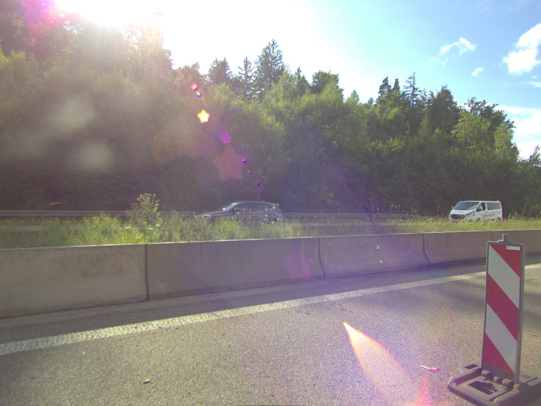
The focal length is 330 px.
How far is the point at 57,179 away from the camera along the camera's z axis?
22.5 metres

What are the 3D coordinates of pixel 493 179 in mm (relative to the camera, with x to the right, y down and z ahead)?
(34068, -3478, 50454)

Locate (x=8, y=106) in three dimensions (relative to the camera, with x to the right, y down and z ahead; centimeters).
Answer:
(-1653, -586, 2128)

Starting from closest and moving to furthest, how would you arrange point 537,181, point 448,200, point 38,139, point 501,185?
point 38,139 < point 448,200 < point 501,185 < point 537,181

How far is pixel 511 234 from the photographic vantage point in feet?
37.4

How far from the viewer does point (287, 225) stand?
8.41 m

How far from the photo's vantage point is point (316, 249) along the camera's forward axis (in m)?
7.15

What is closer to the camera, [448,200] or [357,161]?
[357,161]

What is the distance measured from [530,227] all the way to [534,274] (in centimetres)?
591

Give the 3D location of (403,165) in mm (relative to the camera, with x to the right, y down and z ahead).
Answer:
(17299, -4664, 42945)

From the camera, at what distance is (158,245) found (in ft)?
17.9

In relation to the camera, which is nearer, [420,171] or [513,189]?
[420,171]

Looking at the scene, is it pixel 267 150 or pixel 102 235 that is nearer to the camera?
pixel 102 235

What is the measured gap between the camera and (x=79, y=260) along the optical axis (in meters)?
4.92

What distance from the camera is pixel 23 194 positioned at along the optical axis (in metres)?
22.1

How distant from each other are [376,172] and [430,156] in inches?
332

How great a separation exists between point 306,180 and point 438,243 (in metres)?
26.7

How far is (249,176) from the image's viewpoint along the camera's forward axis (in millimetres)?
32740

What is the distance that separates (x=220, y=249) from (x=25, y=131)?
71.9ft

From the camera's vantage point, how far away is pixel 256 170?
30.4m

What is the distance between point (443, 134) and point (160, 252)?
54.4 meters

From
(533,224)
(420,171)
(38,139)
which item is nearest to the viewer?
(533,224)

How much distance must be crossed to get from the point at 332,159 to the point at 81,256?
101 ft
